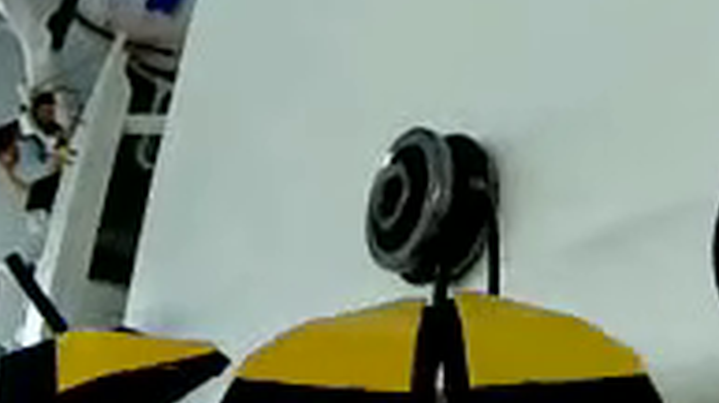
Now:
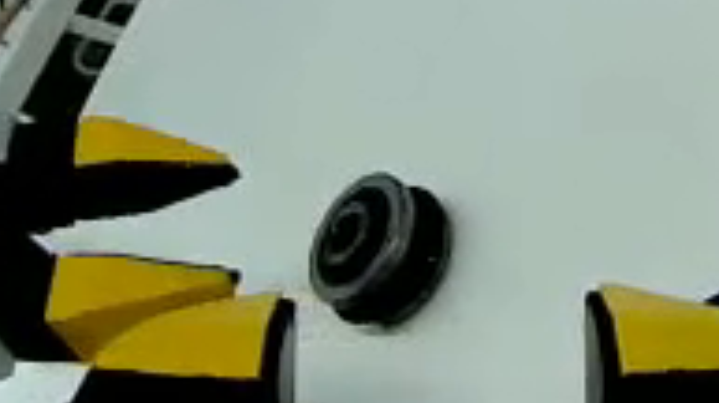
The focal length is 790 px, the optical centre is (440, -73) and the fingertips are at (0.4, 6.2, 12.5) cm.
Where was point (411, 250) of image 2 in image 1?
[454, 195]
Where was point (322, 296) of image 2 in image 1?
[383, 265]
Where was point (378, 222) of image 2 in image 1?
[418, 177]
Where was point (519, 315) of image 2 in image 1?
[577, 221]
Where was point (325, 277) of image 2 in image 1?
[383, 245]
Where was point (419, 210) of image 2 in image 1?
[456, 156]
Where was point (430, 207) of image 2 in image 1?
[467, 149]
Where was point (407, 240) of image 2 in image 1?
[449, 187]
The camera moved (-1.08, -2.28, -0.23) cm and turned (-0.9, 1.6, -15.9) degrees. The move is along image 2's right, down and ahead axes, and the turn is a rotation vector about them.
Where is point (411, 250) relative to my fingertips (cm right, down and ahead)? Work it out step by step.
Same point in image 1: (454, 195)
Lens distortion: too large to triangulate
Estimated depth ≈ 19.7 cm
Right of the camera ≈ -0.8 cm
Down from the camera ≈ 8.5 cm
From the fingertips = (right, down, depth) - fingertips = (-0.8, 8.5, 19.7) - (0.4, 6.2, 12.5) = (-1.2, 2.3, 7.2) cm
Between the fingers? no
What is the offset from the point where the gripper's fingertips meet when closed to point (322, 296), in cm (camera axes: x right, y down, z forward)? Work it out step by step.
Same point in image 1: (383, 265)
Lens distortion: too large to triangulate
Estimated depth ≈ 20.2 cm
Right of the camera ≈ -3.3 cm
Down from the camera ≈ 10.3 cm
From the fingertips = (right, down, depth) - fingertips = (-3.3, 10.3, 20.2) - (0.4, 6.2, 12.5) = (-3.7, 4.1, 7.7) cm
Between the fingers? no
